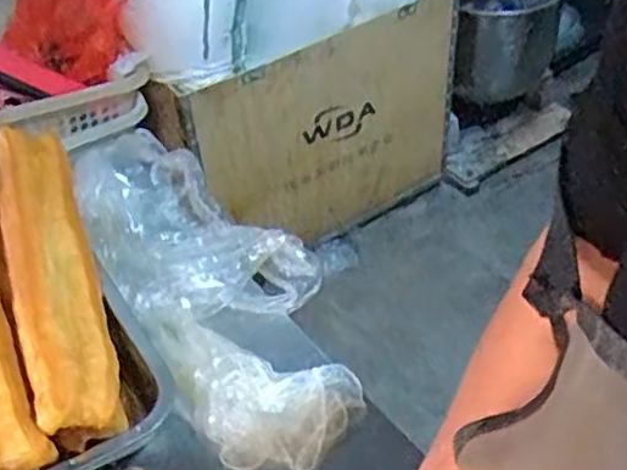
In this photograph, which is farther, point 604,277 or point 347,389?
point 347,389

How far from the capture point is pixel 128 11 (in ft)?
4.312

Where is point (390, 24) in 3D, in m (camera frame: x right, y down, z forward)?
(0.155, -0.424, 1.606)

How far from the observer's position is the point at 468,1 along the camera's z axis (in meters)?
1.913

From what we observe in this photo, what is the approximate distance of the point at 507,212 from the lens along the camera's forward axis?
190.3cm

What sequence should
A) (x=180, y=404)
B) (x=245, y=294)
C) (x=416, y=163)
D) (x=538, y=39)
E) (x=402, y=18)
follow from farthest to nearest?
(x=538, y=39) → (x=416, y=163) → (x=402, y=18) → (x=245, y=294) → (x=180, y=404)

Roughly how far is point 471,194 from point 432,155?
14.4 centimetres

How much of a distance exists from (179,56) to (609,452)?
1.247 m

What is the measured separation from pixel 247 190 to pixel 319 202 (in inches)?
8.40

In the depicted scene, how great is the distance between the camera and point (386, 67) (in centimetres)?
167.3

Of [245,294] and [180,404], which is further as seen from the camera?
[245,294]

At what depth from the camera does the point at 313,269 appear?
64.2 cm

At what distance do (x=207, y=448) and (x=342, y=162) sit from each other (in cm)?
122.5

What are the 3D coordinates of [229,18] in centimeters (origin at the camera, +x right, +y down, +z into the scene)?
(-15.3, -39.0, 143.2)

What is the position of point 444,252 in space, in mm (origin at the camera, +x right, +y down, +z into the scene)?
(307, 43, 1817)

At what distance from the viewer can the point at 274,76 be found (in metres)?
1.506

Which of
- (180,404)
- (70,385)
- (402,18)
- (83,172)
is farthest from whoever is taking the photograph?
(402,18)

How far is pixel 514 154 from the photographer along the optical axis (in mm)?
2058

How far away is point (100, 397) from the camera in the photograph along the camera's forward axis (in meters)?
0.504

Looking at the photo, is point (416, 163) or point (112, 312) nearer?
point (112, 312)

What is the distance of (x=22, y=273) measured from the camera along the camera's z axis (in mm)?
538

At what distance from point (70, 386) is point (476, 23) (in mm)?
1691

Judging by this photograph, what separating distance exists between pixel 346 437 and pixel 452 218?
1.428m
